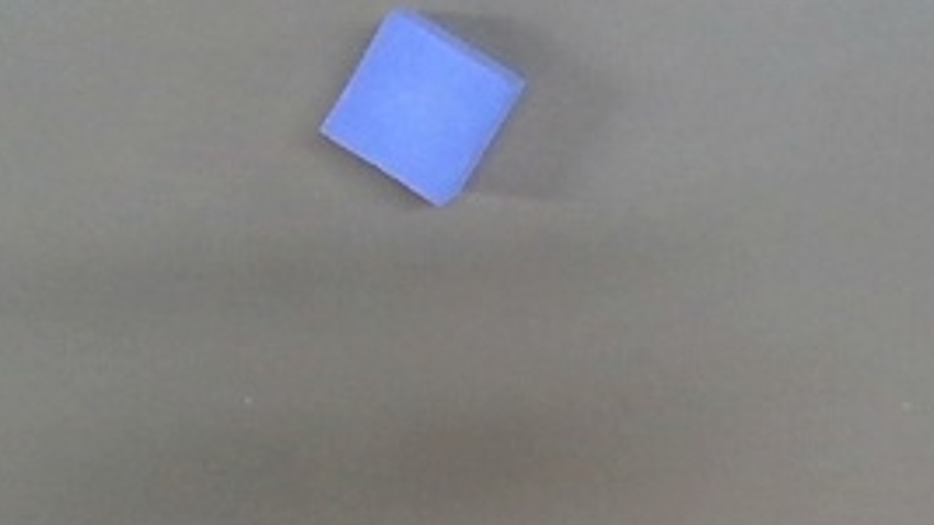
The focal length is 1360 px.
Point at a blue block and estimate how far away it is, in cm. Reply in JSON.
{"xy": [421, 106], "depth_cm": 55.9}
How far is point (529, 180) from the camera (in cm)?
62.4
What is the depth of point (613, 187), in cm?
62.4
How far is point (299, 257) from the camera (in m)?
0.632
